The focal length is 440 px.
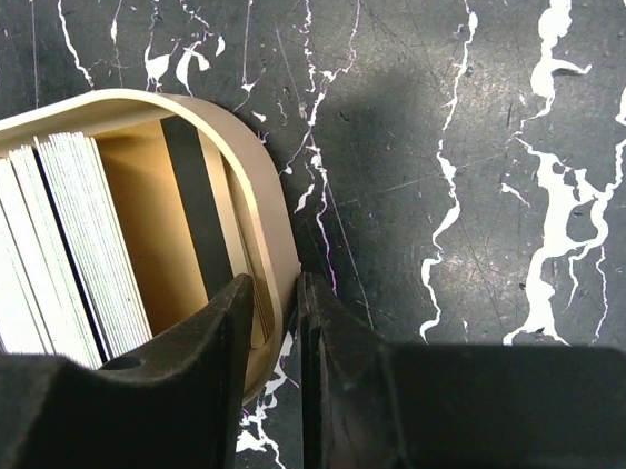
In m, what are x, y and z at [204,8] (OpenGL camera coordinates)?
(-0.036, 0.075, -0.143)

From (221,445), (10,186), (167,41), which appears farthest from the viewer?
(167,41)

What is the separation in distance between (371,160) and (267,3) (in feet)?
0.200

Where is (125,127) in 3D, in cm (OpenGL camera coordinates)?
(-6.7, 3.8, -15.2)

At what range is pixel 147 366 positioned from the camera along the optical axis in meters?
0.069

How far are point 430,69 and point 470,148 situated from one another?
28mm

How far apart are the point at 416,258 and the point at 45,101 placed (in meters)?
0.150

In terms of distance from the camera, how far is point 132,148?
0.155m

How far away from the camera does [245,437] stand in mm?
189

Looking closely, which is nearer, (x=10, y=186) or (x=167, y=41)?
(x=10, y=186)

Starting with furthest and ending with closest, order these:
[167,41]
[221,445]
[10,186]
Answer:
[167,41]
[10,186]
[221,445]

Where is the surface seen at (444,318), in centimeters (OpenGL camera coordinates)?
(4.7, -3.0, -16.0)

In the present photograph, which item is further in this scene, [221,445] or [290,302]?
[290,302]

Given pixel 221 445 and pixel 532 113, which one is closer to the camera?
pixel 221 445

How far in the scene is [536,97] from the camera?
136mm

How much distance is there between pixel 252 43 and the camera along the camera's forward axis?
0.144 m

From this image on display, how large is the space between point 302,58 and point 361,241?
0.065 meters

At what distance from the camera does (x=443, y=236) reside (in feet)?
0.499

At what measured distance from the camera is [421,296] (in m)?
0.159

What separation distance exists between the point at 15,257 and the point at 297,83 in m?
0.107

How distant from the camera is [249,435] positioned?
188 millimetres

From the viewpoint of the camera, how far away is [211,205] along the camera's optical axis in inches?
6.21

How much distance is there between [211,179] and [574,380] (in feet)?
0.449
